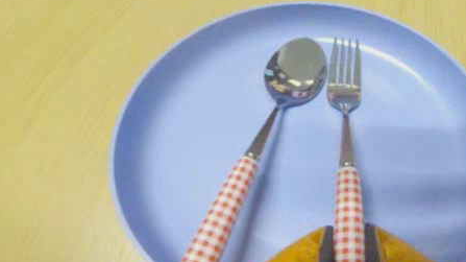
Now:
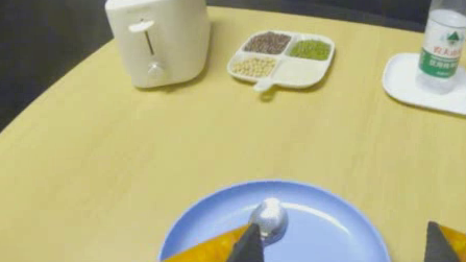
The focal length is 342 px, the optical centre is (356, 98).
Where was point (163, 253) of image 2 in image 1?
[129, 108]
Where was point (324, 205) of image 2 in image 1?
[377, 38]
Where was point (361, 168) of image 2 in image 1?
[413, 9]
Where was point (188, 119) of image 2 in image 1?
out of view
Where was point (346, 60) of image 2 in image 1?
out of view
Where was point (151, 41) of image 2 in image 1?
out of view
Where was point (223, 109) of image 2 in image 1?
out of view
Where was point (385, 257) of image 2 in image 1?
out of view
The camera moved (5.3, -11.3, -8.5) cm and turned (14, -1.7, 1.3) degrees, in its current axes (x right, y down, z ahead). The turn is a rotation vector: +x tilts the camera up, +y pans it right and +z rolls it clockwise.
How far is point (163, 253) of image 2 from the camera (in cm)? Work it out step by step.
Match in image 1: (129, 108)
Lens distortion: too large to triangulate
Depth by eye ≈ 24.6 cm
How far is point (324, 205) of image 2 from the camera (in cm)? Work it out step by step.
Match in image 1: (377, 38)
Lens distortion: too large to triangulate
Depth by eye ≈ 32.7 cm
